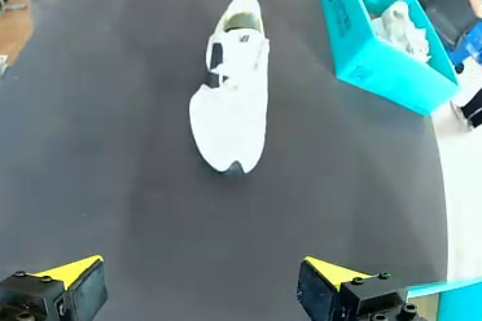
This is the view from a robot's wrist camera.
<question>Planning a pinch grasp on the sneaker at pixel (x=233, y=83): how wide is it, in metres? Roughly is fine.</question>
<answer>0.09</answer>
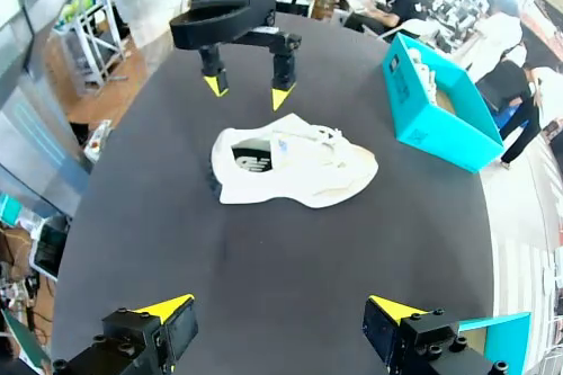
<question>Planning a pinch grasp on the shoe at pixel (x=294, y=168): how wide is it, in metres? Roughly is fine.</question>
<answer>0.13</answer>
